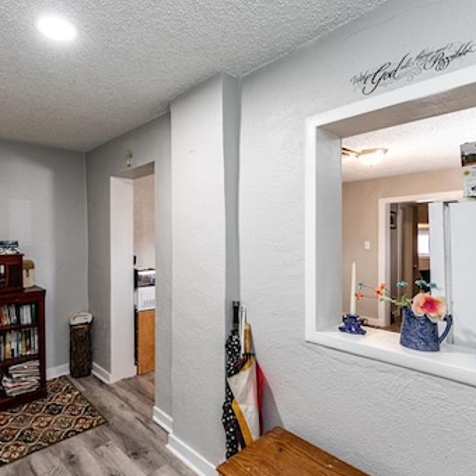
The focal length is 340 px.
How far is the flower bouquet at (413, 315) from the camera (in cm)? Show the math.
Edge pixels: (378, 284), (439, 350)
Real size ≈ 36.4 cm
Size in the image = √((439 − 378)² + (350 − 284)²) = 90 px
Distance from the camera = focal length × real size / size in the image = 340 × 36.4 / 90 = 137.5 cm
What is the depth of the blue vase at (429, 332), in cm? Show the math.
Edge pixels: (401, 323), (450, 331)
Real size ≈ 20.2 cm
Size in the image = √((450 − 401)² + (331 − 323)²) = 50 px
Distance from the camera = focal length × real size / size in the image = 340 × 20.2 / 50 = 137.4 cm
